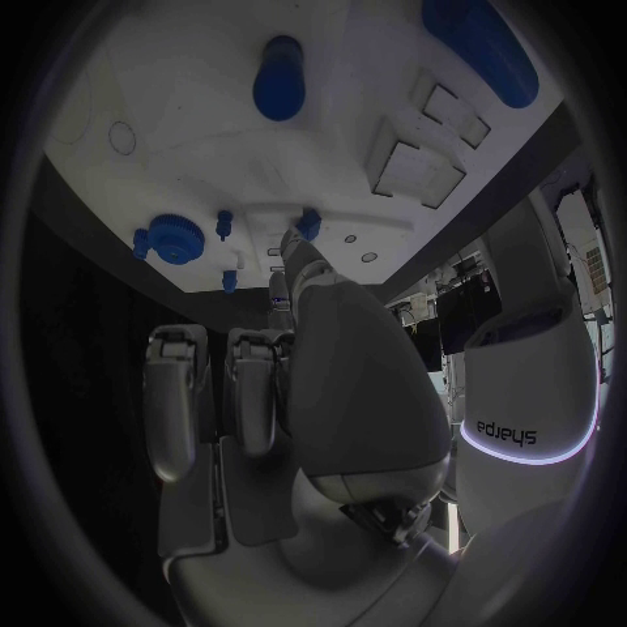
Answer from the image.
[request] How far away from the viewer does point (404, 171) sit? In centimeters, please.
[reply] Depth: 9.4 centimeters.
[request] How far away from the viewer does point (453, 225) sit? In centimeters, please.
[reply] Depth: 16.5 centimeters.
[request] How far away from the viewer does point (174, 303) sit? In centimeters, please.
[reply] Depth: 32.7 centimeters.
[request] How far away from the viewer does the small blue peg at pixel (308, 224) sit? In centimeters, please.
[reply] Depth: 14.6 centimeters.
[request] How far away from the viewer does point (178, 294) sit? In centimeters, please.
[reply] Depth: 28.8 centimeters.
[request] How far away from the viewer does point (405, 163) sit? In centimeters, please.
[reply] Depth: 8.8 centimeters.
